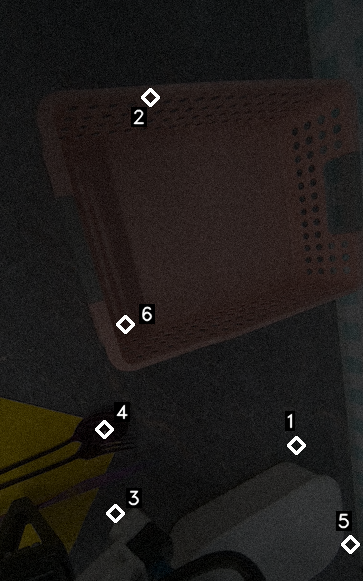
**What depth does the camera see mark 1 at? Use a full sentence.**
From the lens, mark 1 is about 48.9 centimetres away.

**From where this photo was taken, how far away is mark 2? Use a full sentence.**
The picture puts mark 2 at a depth of 27.9 centimetres.

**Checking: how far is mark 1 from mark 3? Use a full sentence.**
Between mark 1 and mark 3, the distance is 27.8 centimetres.

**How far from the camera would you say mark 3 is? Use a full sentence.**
Seen from the camera, mark 3 lies at a depth of 35.4 centimetres.

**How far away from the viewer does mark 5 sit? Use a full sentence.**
From where the picture was taken, mark 5 is about 57.6 centimetres away.

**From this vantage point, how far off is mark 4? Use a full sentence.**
As far as I can tell, mark 4 is 32.3 centimetres from the camera.

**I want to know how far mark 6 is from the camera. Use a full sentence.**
Seen from the camera, mark 6 lies at a depth of 35.2 centimetres.

